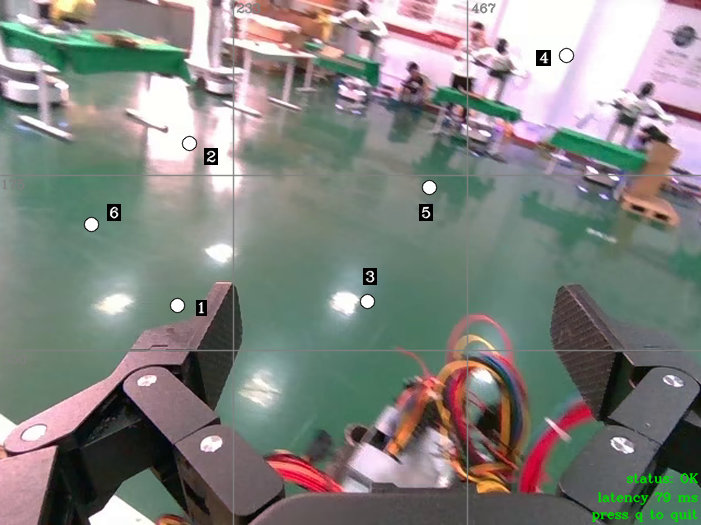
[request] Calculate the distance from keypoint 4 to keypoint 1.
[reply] 4.81 m
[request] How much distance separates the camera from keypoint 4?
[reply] 4.89 m
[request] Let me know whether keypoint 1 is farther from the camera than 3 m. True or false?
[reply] false
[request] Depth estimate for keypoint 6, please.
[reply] 2.21 m
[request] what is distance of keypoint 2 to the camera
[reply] 3.29 m
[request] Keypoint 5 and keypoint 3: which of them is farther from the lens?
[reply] keypoint 5
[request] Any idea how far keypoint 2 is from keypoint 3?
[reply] 1.91 m
